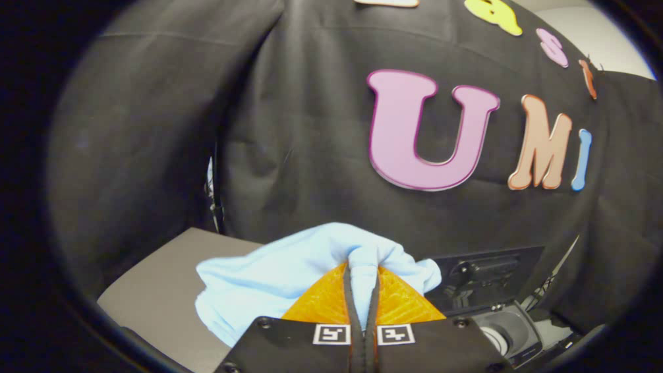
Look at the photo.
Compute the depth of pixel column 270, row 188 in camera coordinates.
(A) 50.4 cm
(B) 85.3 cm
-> A
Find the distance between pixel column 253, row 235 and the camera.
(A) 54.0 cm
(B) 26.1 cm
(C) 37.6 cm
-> A
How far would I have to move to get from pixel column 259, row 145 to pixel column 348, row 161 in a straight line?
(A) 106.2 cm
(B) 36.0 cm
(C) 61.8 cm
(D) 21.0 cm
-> D
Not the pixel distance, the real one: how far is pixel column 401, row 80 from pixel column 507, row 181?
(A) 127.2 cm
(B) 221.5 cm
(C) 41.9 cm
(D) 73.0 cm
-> C
